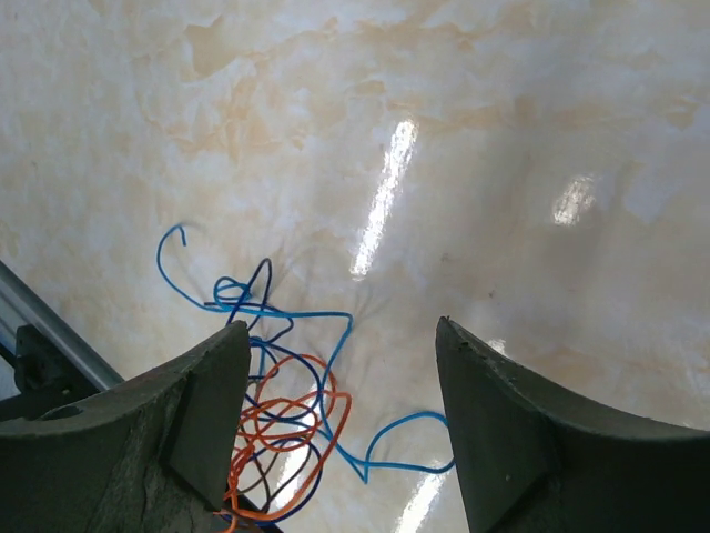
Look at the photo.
Of the point at (x=641, y=356) and the point at (x=171, y=502), nearest the camera position is the point at (x=171, y=502).
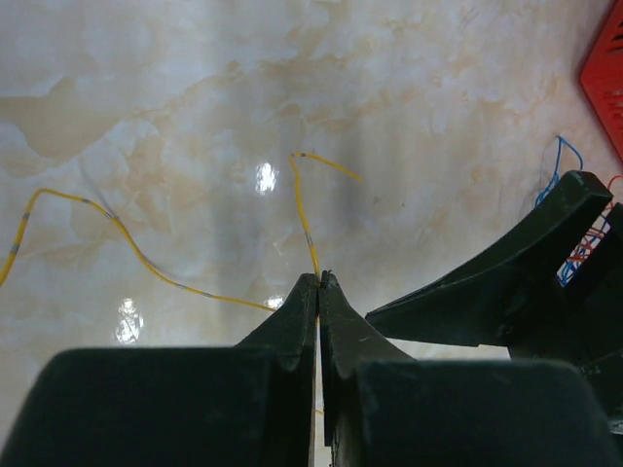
Of the point at (x=163, y=258) and the point at (x=580, y=80), nearest the camera position is the point at (x=163, y=258).
